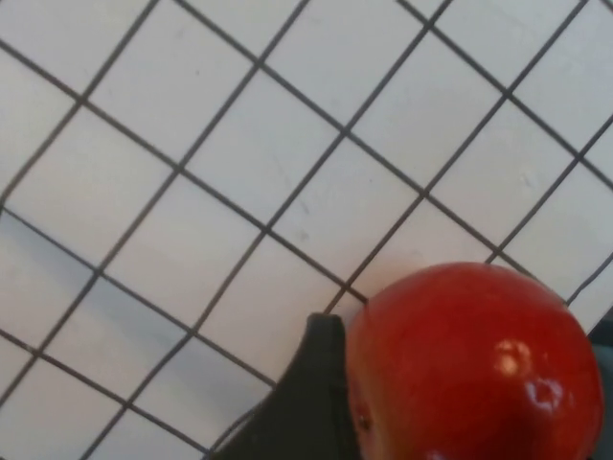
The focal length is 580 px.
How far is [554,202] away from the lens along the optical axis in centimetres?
22.1

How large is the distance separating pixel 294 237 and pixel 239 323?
0.129 feet

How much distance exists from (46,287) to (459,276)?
143mm

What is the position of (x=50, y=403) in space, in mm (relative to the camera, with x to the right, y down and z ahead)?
(-95, 63, 220)

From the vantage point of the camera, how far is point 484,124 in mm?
212

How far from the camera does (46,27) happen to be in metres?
0.190

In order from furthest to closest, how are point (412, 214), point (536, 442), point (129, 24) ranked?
point (412, 214), point (129, 24), point (536, 442)

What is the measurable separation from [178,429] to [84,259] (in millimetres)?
76

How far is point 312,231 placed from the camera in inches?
8.46

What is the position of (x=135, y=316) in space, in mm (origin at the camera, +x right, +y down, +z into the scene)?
(-62, 29, 215)

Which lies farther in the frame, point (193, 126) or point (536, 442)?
point (193, 126)

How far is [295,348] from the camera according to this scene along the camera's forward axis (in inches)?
8.86

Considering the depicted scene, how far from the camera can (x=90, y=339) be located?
215mm

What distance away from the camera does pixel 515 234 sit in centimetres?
22.3

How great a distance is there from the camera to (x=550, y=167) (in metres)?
0.218

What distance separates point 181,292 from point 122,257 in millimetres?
25

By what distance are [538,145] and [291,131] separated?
0.302 feet

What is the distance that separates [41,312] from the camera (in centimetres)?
21.1

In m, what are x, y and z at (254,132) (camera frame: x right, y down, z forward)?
(-0.017, -0.037, 0.204)

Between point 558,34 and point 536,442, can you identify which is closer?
point 536,442

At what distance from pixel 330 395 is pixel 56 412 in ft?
0.567

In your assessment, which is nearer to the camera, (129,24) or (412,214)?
(129,24)

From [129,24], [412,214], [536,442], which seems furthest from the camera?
[412,214]
